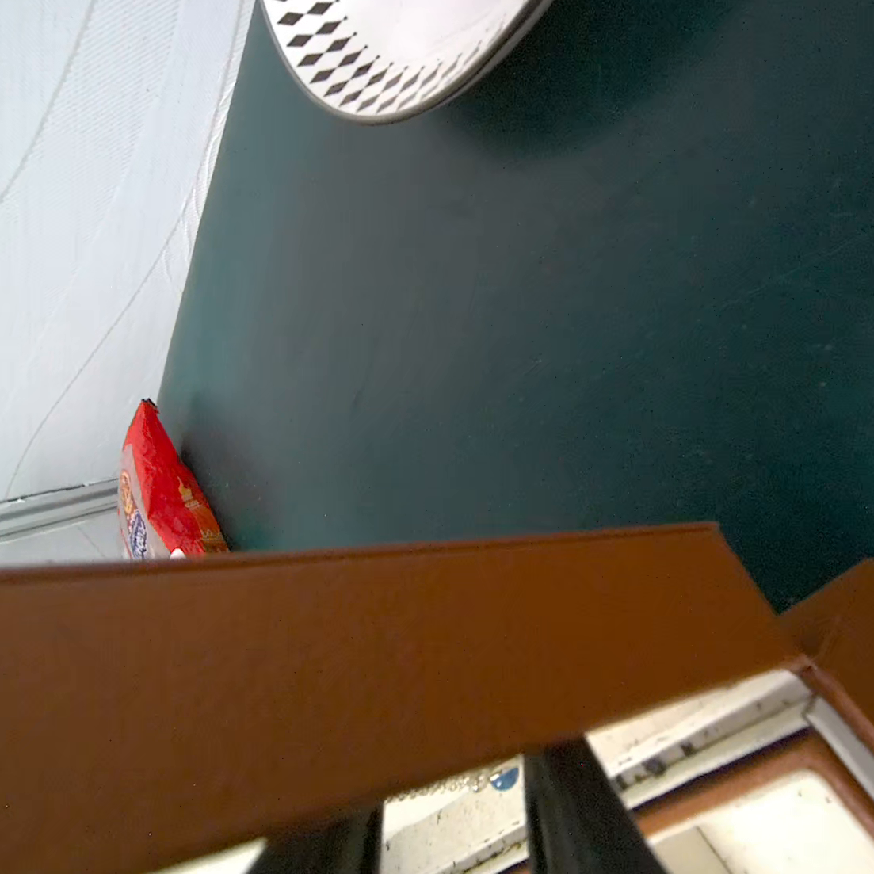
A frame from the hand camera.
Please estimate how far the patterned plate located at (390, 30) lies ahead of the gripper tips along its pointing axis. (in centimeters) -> 20.7 centimetres.
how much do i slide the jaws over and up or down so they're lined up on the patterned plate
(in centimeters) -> Left: 2.5 centimetres, up: 12.4 centimetres.
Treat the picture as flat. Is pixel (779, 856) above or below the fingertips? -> Below.
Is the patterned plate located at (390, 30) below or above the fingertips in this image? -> Above.
